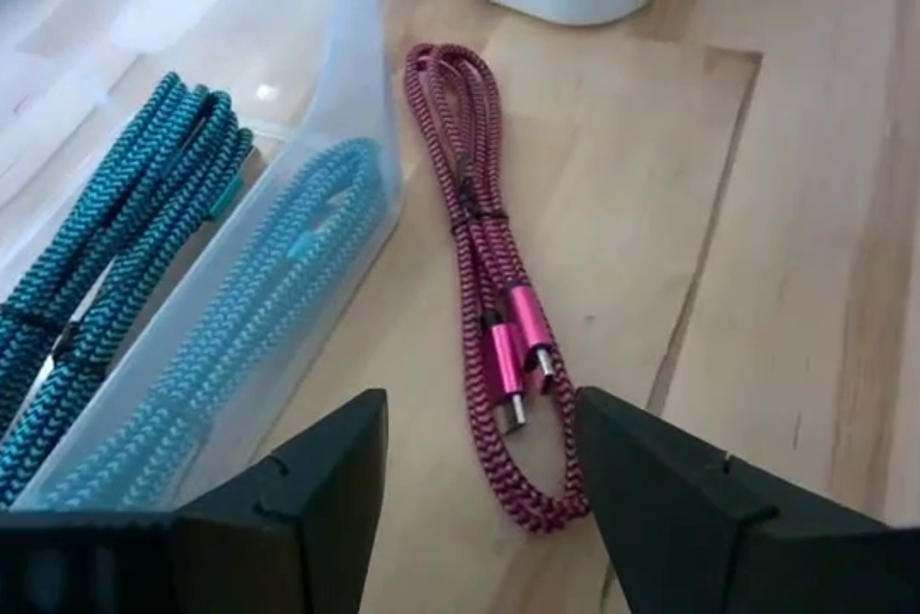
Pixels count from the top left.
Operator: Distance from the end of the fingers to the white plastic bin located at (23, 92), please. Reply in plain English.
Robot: The gap between the jaw tips and the white plastic bin located at (23, 92) is about 251 millimeters.
